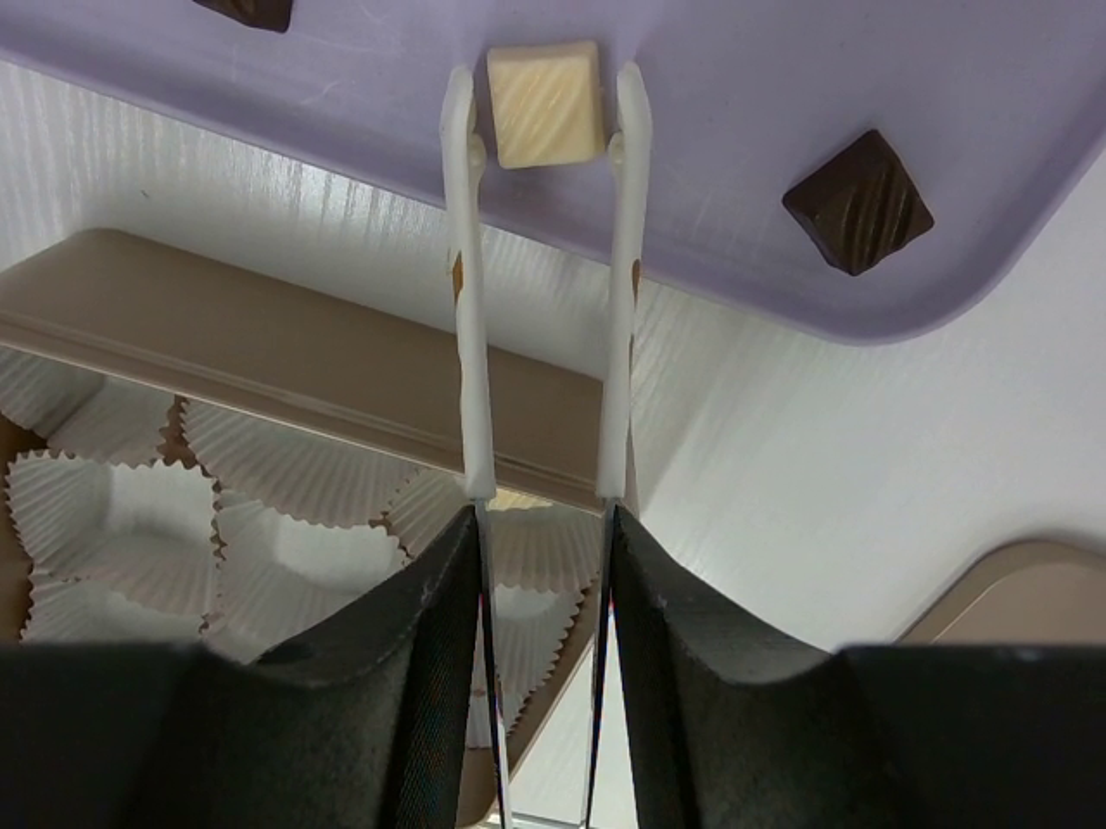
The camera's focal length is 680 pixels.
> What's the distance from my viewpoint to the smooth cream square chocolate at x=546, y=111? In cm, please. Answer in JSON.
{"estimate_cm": 15.6}
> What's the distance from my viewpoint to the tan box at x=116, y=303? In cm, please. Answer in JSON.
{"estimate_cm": 16.6}
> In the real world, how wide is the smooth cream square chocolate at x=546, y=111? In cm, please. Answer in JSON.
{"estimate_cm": 2.5}
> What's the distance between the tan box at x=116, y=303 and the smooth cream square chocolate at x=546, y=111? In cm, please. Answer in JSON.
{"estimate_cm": 11.5}
